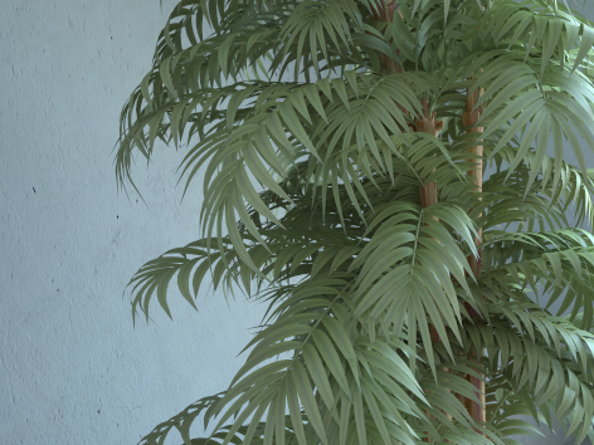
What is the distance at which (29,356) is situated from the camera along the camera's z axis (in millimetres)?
2413

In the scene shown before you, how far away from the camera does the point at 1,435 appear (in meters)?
2.38

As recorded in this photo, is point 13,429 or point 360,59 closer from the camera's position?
point 360,59

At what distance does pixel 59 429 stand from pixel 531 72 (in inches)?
60.4

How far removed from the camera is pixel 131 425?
2.59 m

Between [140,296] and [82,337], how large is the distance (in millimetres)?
1083

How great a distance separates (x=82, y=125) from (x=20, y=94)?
16 centimetres

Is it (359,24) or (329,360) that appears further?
(359,24)

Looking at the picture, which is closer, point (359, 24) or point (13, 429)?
point (359, 24)

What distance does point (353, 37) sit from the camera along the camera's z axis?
5.16 feet

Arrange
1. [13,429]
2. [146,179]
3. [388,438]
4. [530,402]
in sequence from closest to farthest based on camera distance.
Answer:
[388,438]
[530,402]
[13,429]
[146,179]

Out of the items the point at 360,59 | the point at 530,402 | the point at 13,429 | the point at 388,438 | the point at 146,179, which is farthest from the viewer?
the point at 146,179

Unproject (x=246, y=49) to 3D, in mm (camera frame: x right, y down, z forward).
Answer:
(-71, -244, 1577)

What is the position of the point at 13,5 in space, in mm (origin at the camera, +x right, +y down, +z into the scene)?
(-593, -455, 2364)

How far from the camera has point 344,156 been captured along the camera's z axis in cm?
135

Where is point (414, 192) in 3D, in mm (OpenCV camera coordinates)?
(170, -43, 1604)

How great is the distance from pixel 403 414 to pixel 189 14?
669mm

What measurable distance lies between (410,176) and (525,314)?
253 millimetres

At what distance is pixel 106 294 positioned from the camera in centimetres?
253

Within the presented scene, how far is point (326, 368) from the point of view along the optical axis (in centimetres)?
131

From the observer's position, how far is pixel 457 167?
145cm

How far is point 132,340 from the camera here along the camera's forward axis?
8.46 feet

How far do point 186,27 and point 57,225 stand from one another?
2.84 ft
